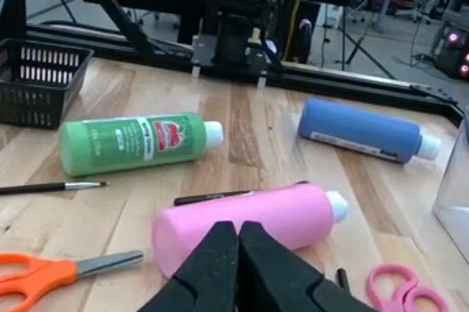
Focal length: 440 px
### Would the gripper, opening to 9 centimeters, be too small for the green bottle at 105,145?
Nope

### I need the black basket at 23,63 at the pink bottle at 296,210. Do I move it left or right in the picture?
Right

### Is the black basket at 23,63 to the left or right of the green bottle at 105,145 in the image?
Left

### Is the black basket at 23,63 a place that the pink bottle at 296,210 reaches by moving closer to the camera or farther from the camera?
Farther

